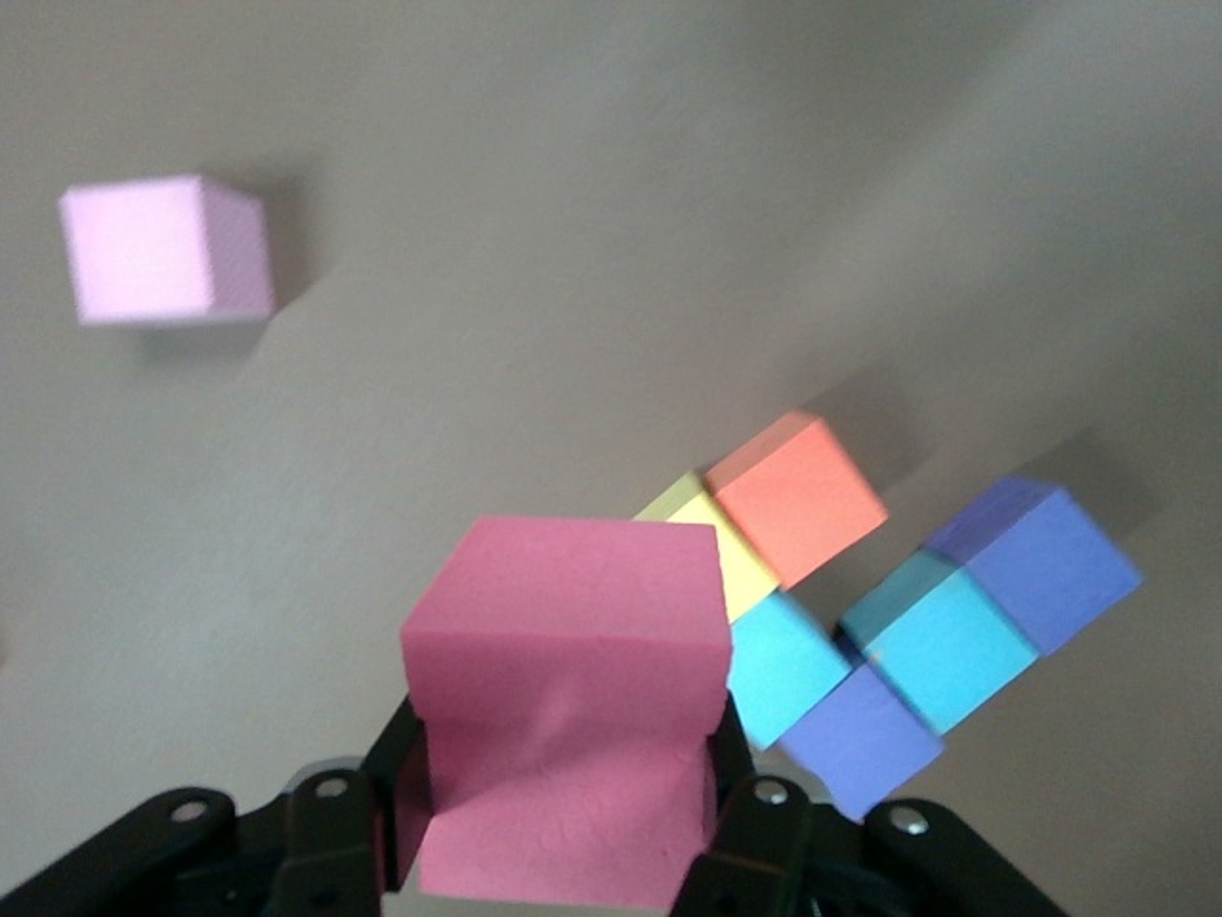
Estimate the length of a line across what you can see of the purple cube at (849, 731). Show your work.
True size ≈ 5.8 cm
Opposite edges: (822, 701), (898, 784)
Apparent size = sqrt((898 - 822)^2 + (784 - 701)^2) = 113 px
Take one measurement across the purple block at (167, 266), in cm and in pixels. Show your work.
True size ≈ 6.6 cm
Opposite edges: (159, 178), (173, 324)
Apparent size = sqrt((173 - 159)^2 + (324 - 178)^2) = 147 px
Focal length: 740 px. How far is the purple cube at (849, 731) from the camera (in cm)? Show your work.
Depth = focal length * true size / apparent size = 740 * 5.8 / 113 = 38.0 cm
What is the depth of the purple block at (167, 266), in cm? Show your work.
Depth = focal length * true size / apparent size = 740 * 6.6 / 147 = 33.2 cm
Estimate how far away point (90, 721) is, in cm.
44.2
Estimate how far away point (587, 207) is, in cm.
38.7
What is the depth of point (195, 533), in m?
0.422
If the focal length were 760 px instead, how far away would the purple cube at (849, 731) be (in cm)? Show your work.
Depth = focal length * true size / apparent size = 760 * 5.8 / 113 = 39.0 cm
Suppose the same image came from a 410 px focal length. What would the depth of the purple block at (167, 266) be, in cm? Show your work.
Depth = focal length * true size / apparent size = 410 * 6.6 / 147 = 18.4 cm
